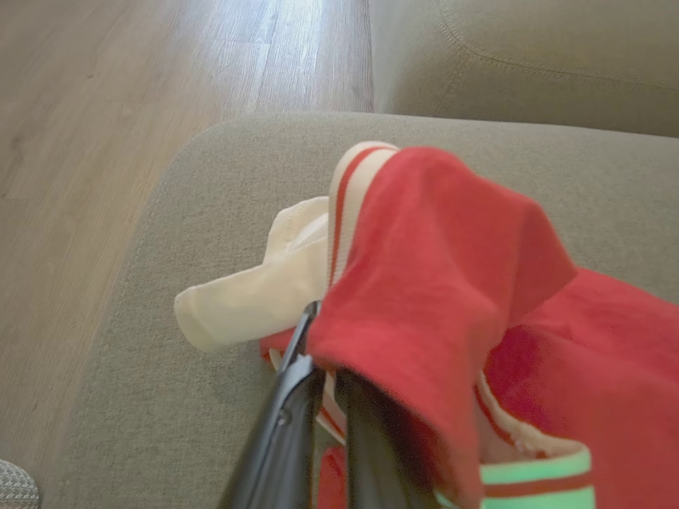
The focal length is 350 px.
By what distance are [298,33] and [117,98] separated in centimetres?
59.7

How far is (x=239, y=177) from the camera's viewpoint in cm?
26.7

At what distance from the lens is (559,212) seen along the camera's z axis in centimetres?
26.0

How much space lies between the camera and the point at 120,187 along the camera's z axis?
2.232 ft

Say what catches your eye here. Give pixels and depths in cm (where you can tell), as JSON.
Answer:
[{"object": "grey-green fabric cushion", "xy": [158, 353], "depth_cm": 18.5}, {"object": "red-and-white shiny garment", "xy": [440, 283]}]

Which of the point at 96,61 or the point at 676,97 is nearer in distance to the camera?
the point at 676,97

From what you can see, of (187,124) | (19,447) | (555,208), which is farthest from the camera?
(187,124)

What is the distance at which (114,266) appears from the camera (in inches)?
22.87

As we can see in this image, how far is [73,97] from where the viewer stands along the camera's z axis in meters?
0.814

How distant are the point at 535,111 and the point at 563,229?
0.247 meters

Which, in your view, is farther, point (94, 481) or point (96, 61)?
point (96, 61)

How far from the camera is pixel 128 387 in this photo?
0.579 ft

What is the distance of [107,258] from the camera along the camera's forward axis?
59.1 centimetres

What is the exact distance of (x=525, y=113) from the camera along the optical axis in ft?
1.400

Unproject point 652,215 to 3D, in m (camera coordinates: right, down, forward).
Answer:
(0.240, -0.030, 0.272)

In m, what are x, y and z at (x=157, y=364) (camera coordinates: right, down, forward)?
(-0.097, 0.059, 0.182)

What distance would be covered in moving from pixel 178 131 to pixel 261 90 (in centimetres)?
25.9

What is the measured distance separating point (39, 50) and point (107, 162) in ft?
1.765
